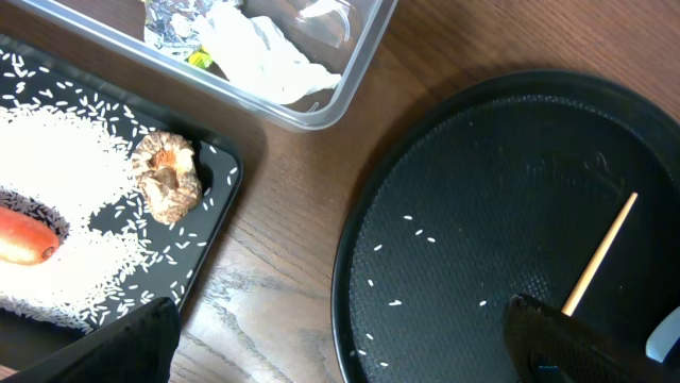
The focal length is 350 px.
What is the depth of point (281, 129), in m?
0.27
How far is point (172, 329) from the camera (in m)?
0.09
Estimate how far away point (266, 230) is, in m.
0.27
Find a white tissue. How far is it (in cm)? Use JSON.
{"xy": [268, 69], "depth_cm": 24.5}
